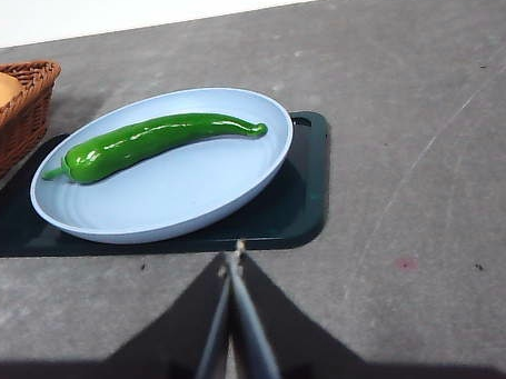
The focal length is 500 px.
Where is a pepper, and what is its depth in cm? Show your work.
Location: (125, 147)
Edges: (49, 170), (238, 118)
Span in pixels = √((238 - 49)² + (170 - 118)²) = 196 px
Real span ≈ 15.7 cm
Distance from the camera = focal length · real span / span in pixels = 500 · 15.7 / 196 = 40.1 cm
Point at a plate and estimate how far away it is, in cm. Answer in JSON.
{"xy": [184, 189], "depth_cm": 37.6}
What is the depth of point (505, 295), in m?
0.25
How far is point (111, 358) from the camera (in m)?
0.08
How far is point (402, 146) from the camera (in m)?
0.38
